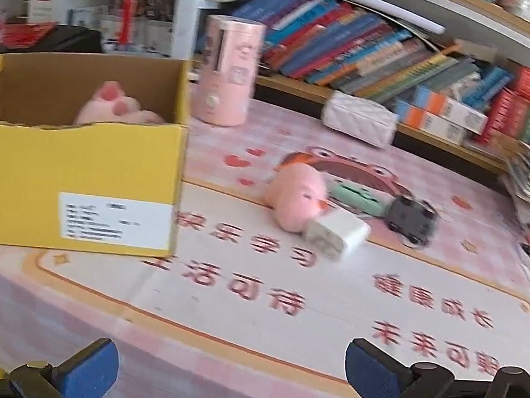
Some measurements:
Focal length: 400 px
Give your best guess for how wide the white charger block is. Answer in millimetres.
Somewhere near 47 millimeters.
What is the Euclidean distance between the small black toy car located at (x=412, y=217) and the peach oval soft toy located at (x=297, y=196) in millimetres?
About 146 millimeters.
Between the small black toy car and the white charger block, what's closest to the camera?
The white charger block is in front.
